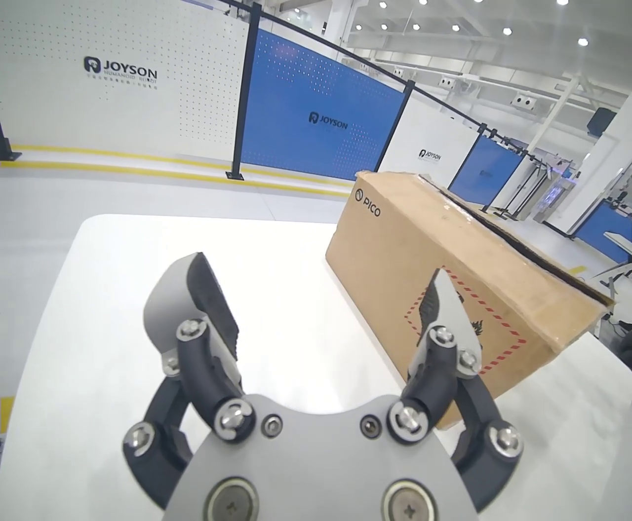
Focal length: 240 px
I need to know which is nearer the camera, point (386, 276) or point (443, 373).
Answer: point (443, 373)
which of point (479, 326) and point (481, 205) does the camera see from farther away
Answer: point (481, 205)
the camera and point (143, 250) more than 15 centimetres apart? Yes or no?
Answer: yes
What's the camera's distance to point (215, 286)? In centimetres, please.
Answer: roughly 10.8 centimetres
What's the camera depth reading for point (130, 142)? In centimetres, please.
Answer: roughly 157.4 centimetres
